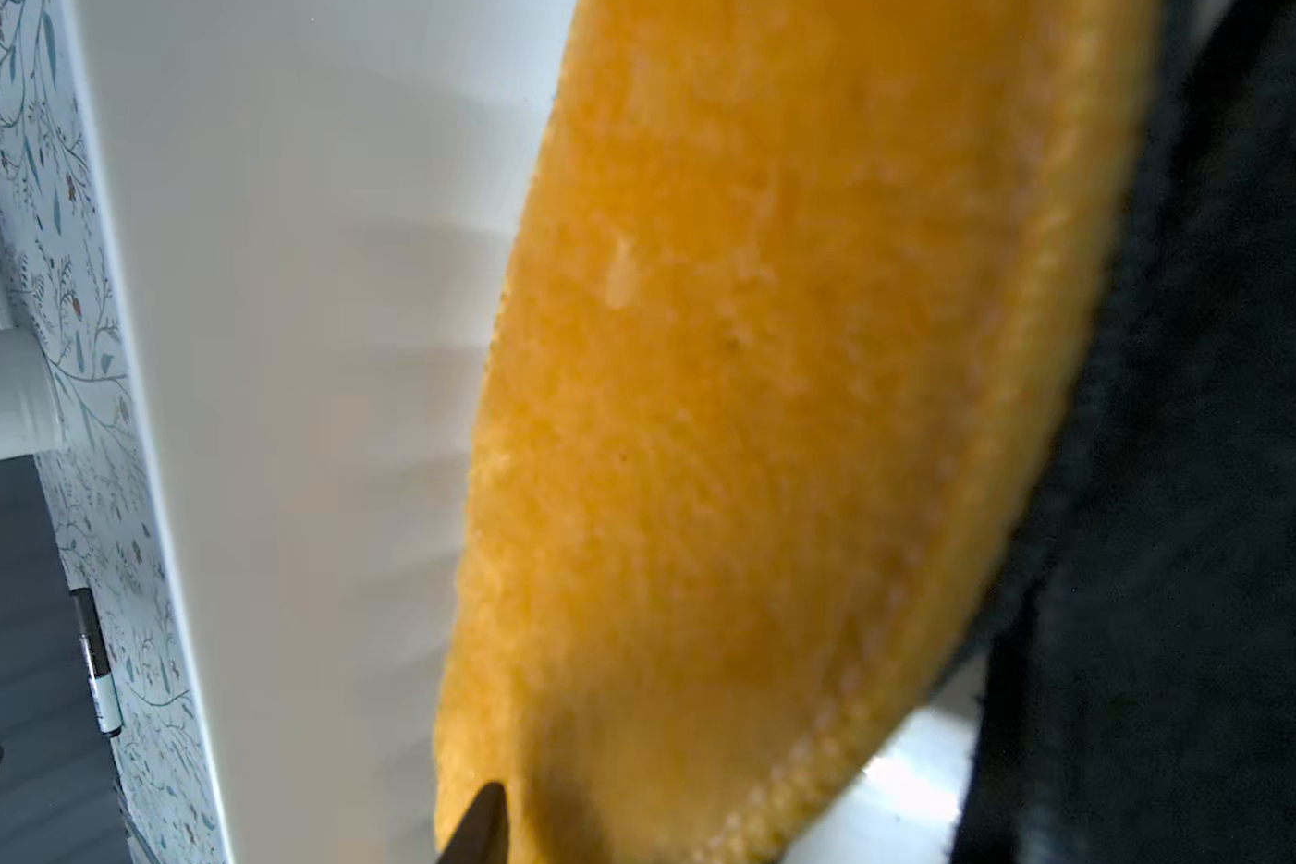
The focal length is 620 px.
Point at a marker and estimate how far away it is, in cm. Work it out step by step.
Position in the image: (94, 651)
Endpoints: (80, 587), (114, 736)
Size in pixels = sqrt((114 - 80)^2 + (736 - 587)^2) = 153 px
Physical size: about 14.2 cm
Distance from the camera = focal length * physical size / size in pixels = 620 * 14.2 / 153 = 57.5 cm
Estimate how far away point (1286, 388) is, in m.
0.05
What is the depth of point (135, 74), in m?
0.08
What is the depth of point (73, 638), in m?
0.69
